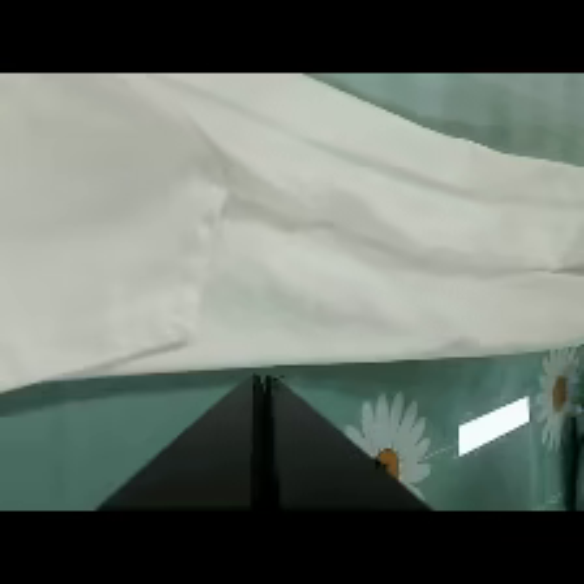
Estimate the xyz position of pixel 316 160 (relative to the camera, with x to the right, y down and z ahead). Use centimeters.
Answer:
(2.7, -8.6, 38.0)

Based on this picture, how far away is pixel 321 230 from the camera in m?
0.383

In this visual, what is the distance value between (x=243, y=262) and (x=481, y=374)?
0.285m

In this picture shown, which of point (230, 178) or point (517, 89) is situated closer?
point (230, 178)

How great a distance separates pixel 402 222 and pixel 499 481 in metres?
0.278

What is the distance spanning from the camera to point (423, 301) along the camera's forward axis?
0.459 m

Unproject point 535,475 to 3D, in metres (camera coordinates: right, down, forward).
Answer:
(0.260, 0.171, 0.617)

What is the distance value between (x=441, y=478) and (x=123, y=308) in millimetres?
319

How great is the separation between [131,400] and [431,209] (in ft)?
0.887

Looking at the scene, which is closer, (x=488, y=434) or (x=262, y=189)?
(x=262, y=189)

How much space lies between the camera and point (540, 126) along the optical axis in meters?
0.590

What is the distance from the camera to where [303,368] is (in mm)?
381

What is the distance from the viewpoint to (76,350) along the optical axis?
0.277m

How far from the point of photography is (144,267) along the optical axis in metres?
0.301

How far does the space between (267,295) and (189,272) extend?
0.181 ft

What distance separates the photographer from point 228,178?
0.333 m

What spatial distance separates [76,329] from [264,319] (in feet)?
0.372

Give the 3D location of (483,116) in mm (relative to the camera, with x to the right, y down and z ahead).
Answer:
(174, -154, 516)

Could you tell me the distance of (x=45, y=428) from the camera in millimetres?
270

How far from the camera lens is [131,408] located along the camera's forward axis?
0.299 meters
